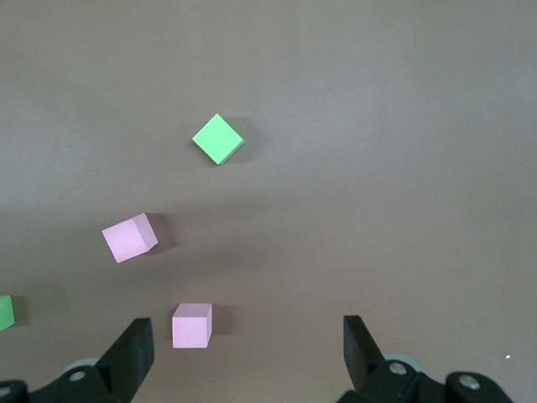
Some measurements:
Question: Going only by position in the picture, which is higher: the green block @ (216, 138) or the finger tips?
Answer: In the picture, the green block @ (216, 138) appears higher than the finger tips.

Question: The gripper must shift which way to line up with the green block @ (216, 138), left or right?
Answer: The answer is left.

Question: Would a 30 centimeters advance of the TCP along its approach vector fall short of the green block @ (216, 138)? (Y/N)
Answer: Y

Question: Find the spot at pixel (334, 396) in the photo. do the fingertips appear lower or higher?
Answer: In the photo, the fingertips appear higher than the spot at pixel (334, 396).

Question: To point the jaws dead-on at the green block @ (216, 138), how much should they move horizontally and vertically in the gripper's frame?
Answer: The gripper should go 7.5 centimeters left and 12.3 centimeters up.

